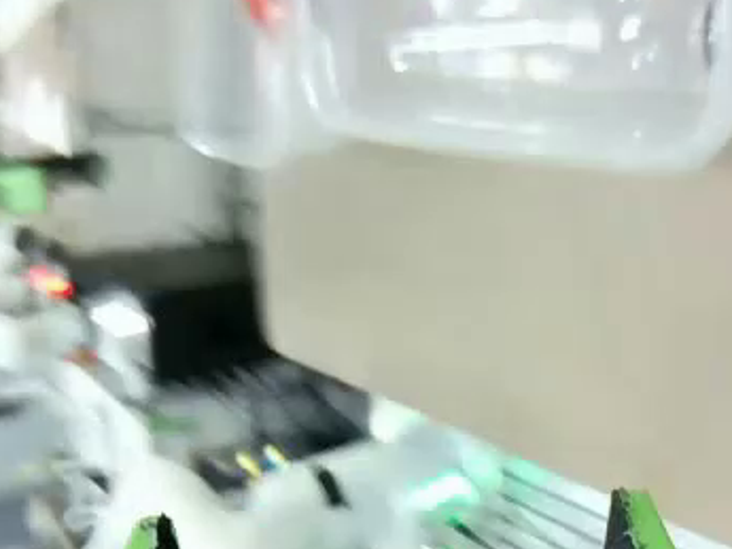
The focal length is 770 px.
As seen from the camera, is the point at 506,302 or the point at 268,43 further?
the point at 268,43

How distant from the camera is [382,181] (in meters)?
0.751

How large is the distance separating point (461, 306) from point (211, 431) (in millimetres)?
2311

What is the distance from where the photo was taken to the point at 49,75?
1665 mm

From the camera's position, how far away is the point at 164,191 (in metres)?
2.899

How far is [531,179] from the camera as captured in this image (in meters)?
0.591

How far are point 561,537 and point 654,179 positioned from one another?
0.476 m

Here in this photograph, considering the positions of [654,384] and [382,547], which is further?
[382,547]

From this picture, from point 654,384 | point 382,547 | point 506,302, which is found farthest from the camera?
point 382,547

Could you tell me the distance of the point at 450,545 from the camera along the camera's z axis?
2.899 ft

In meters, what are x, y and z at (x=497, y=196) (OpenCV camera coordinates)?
(0.107, -0.065, 0.624)

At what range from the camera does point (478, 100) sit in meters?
0.624

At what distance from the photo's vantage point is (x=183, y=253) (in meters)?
2.172

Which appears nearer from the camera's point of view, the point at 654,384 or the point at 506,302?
the point at 654,384

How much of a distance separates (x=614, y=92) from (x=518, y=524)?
1.792ft

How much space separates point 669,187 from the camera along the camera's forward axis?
48.7 centimetres

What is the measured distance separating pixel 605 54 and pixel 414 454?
0.561m

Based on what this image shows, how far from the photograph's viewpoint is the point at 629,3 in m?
0.488

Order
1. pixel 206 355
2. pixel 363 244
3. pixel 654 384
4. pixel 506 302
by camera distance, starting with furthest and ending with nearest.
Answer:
pixel 206 355 > pixel 363 244 > pixel 506 302 > pixel 654 384

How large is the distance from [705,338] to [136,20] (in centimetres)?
258.6

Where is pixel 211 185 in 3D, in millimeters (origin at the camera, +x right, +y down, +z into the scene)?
(-574, -336, 2821)

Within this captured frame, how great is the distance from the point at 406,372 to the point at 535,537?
269mm

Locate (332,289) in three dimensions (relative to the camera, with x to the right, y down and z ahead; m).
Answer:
(-0.038, 0.016, 0.855)
